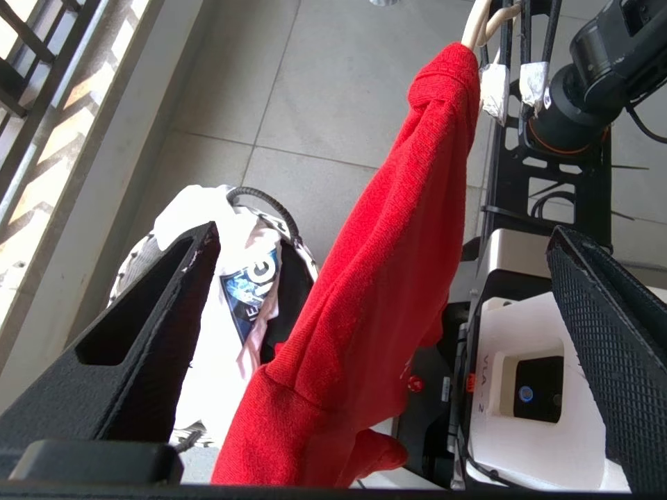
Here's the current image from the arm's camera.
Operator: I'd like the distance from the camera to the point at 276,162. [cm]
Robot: 123.5 cm
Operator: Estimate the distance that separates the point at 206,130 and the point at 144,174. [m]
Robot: 0.215 m
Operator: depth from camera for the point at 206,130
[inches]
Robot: 50.2 in
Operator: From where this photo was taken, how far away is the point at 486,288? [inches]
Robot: 21.6 in
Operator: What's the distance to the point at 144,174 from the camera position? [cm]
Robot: 118.1 cm
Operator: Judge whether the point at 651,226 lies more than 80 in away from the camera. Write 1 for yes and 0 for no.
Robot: 0
